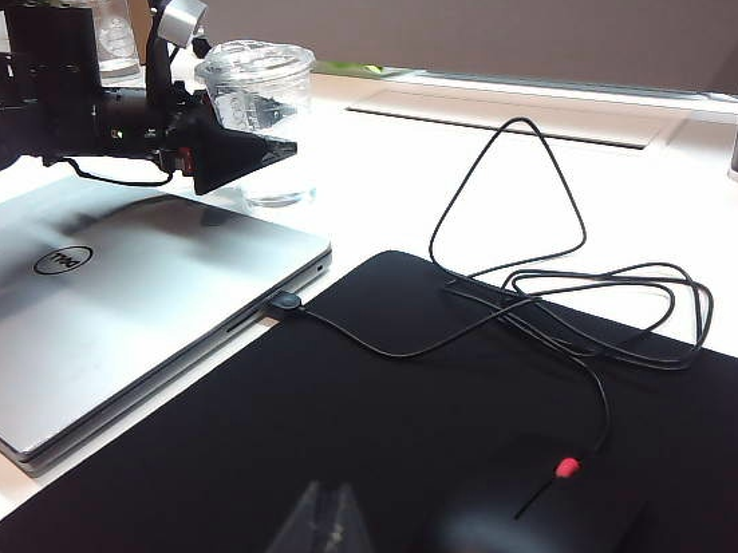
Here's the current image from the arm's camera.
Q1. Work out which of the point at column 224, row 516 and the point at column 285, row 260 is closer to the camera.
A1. the point at column 224, row 516

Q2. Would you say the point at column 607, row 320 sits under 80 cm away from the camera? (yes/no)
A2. yes

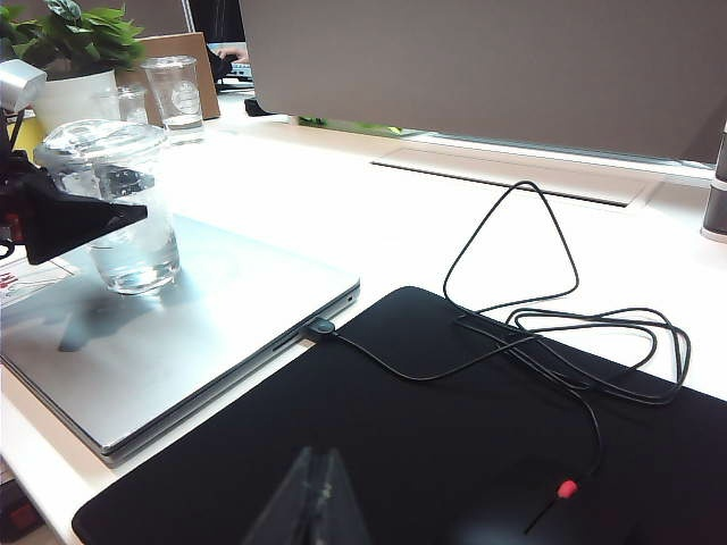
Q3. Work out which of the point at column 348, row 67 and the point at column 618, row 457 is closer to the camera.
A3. the point at column 618, row 457

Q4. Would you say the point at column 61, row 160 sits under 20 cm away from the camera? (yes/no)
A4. no

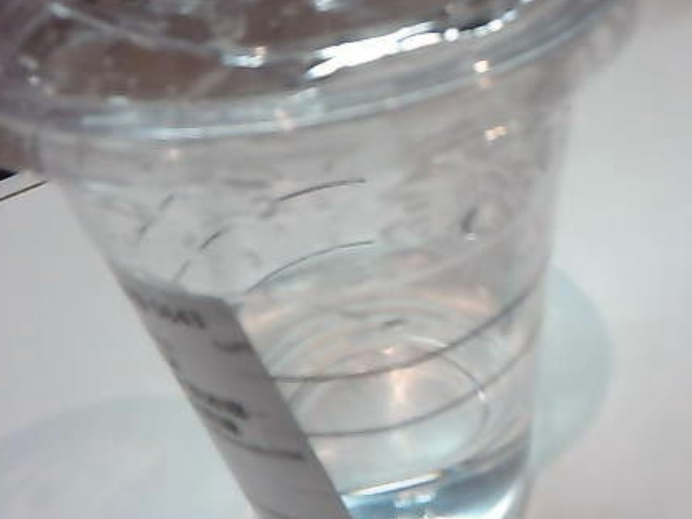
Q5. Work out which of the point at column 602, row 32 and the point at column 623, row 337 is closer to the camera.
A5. the point at column 623, row 337

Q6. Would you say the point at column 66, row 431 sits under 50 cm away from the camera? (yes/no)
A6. yes

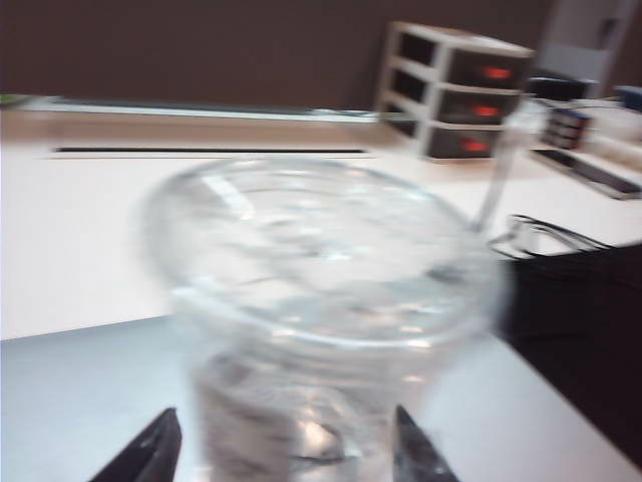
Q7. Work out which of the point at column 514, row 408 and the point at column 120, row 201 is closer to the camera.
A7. the point at column 514, row 408

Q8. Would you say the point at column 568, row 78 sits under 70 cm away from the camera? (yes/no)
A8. no

